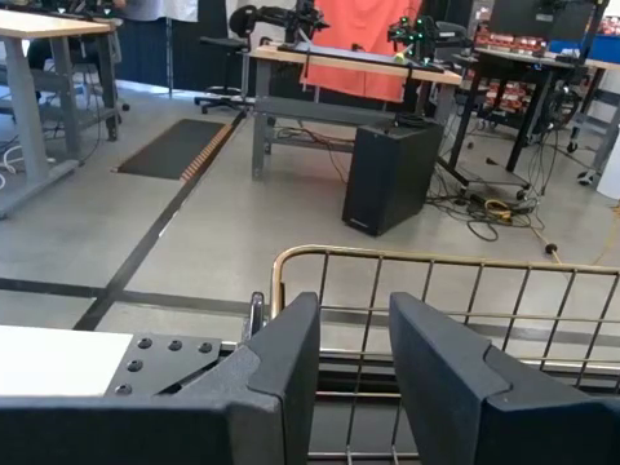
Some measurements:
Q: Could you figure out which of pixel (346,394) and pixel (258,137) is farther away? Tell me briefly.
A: Looks like pixel (258,137).
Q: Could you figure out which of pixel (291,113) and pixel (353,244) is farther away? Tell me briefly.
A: Looks like pixel (291,113).
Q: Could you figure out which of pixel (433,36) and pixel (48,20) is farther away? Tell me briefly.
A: Looks like pixel (433,36).
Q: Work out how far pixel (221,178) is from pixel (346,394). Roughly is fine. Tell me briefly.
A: They're about 8 ft apart.
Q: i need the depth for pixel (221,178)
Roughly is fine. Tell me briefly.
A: Roughly 9 ft from the viewpoint.
